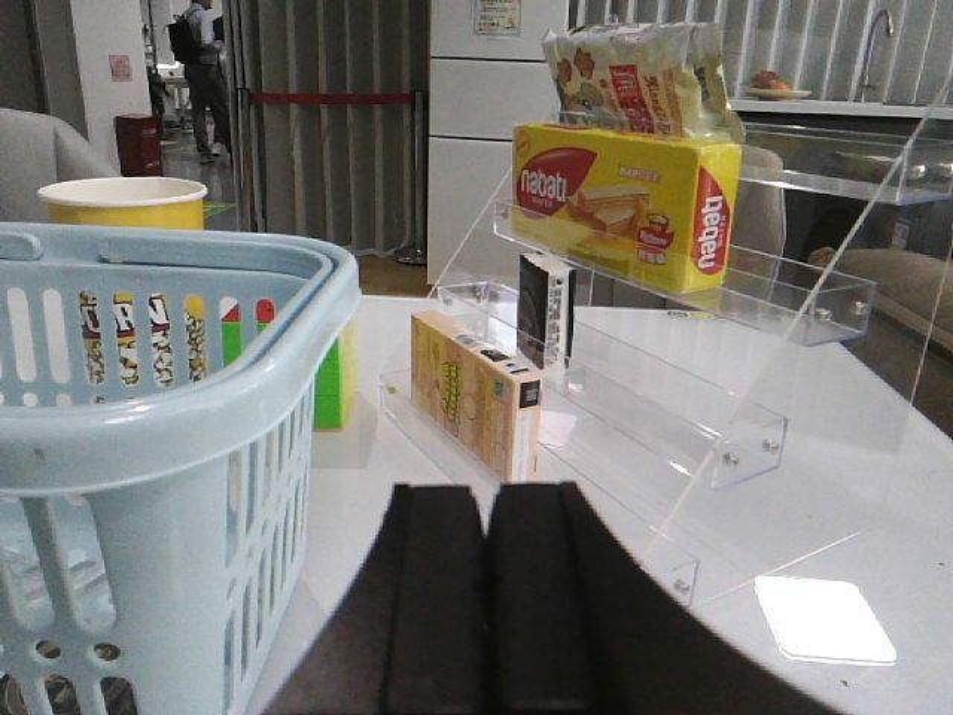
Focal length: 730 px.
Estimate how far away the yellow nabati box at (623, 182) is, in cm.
48.1
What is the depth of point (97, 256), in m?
0.396
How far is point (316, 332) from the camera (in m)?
0.271
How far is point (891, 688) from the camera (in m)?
0.354
